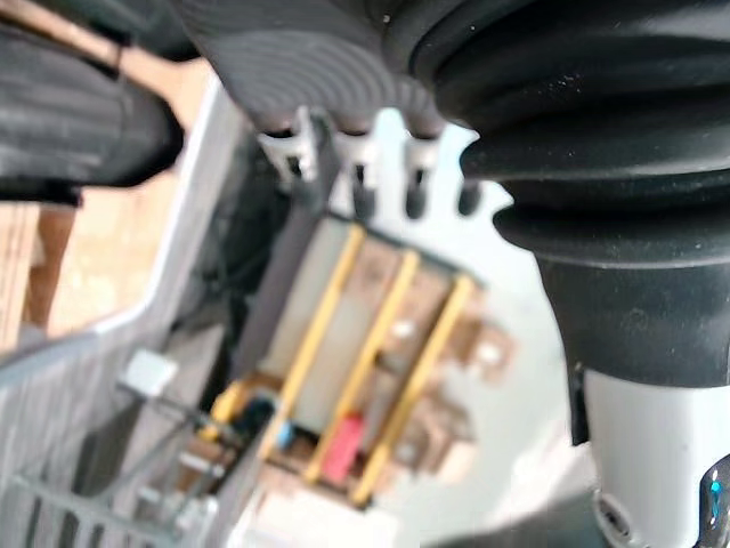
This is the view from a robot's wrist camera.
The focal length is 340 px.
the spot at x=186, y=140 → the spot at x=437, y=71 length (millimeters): 534
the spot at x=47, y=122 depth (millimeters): 290
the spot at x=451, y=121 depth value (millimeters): 78
